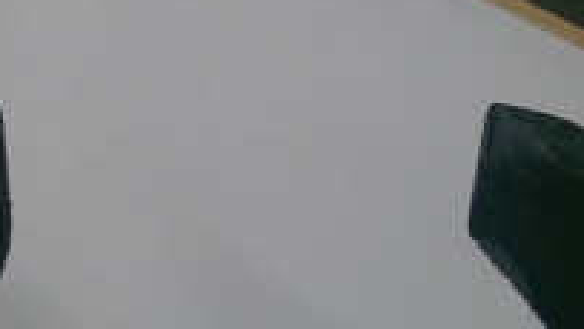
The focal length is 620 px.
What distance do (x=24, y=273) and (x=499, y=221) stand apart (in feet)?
0.411

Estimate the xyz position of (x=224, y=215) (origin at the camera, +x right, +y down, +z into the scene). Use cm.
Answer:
(-2.3, 1.7, 20.8)

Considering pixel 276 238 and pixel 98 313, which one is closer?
pixel 98 313

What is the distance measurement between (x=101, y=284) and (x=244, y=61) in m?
0.138

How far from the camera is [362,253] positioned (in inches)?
8.63

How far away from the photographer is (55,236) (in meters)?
0.178

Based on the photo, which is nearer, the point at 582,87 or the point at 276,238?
the point at 276,238

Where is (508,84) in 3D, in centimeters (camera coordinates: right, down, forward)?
(11.2, -4.3, 34.9)

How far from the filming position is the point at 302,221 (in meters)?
0.219

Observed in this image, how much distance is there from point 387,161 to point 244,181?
0.067 m

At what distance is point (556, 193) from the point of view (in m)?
0.086

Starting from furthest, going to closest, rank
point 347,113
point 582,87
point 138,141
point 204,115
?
1. point 582,87
2. point 347,113
3. point 204,115
4. point 138,141

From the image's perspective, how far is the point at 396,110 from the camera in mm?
293

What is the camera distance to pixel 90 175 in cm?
19.9

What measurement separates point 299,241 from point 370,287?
26mm

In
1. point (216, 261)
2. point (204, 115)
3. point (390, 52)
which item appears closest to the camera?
point (216, 261)

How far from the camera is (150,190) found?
20.4 centimetres

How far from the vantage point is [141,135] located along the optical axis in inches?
8.71

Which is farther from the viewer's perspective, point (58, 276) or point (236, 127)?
point (236, 127)

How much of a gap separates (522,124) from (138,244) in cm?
12.6

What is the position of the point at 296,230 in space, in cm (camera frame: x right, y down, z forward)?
(0.1, 2.2, 21.6)

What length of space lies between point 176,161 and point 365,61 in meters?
0.134

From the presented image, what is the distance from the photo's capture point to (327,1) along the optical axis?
1.161ft
